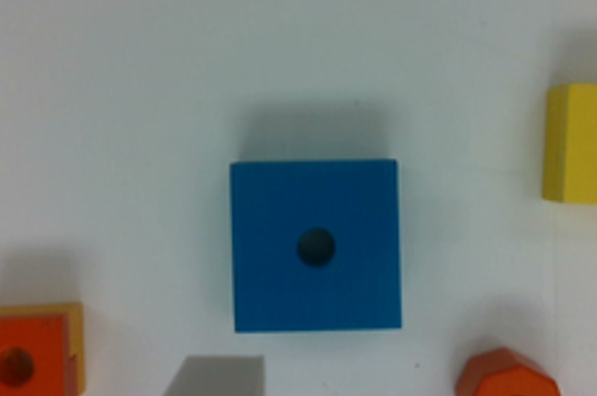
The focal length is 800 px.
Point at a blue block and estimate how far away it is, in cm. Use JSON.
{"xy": [316, 225], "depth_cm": 32.8}
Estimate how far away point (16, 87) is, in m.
0.36
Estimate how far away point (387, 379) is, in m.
0.36
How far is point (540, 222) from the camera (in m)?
0.36
